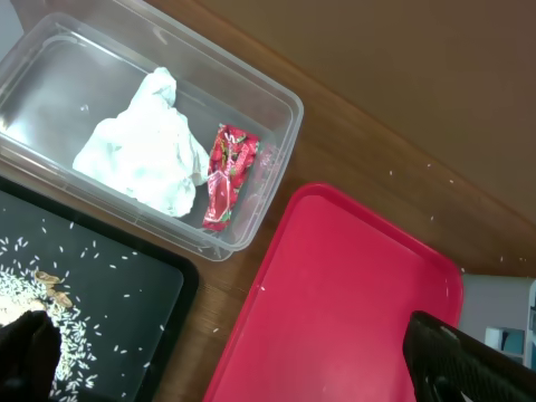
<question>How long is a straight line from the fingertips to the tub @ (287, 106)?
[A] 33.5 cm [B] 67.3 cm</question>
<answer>[A]</answer>
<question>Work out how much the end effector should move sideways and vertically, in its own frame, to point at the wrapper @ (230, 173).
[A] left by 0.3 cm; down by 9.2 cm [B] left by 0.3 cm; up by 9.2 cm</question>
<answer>[A]</answer>
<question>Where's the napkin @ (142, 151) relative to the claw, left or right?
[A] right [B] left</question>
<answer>[B]</answer>
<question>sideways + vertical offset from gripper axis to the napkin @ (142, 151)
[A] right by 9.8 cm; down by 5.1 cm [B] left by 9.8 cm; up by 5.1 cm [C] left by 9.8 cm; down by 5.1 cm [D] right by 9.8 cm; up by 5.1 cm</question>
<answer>[C]</answer>
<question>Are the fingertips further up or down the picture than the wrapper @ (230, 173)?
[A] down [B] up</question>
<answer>[A]</answer>
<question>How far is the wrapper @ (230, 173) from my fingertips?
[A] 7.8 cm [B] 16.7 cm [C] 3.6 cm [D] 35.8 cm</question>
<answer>[D]</answer>
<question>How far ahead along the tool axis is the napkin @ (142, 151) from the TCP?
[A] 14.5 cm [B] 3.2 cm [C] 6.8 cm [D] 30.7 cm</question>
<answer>[D]</answer>
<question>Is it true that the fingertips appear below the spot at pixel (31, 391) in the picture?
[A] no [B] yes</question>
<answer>[A]</answer>
